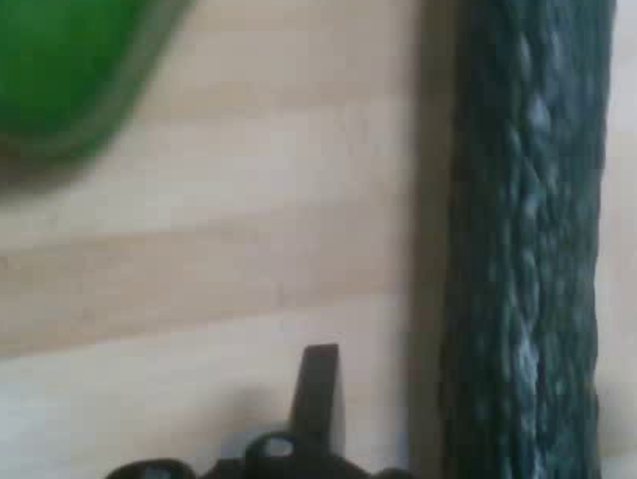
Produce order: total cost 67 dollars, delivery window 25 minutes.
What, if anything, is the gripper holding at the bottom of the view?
The gripper doesn't appear to be holding anything.
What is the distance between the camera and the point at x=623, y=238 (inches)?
approximately 9.4 inches
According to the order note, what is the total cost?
The total cost is 67 dollars.
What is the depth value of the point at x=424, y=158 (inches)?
approximately 9.3 inches
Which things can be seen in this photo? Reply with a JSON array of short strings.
["cucumber", "bright green object", "light wooden surface", "black gripper"]
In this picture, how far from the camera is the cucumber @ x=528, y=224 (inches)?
approximately 8.1 inches
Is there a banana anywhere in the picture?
No, there isn't.
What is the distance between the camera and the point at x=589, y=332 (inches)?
approximately 8.2 inches
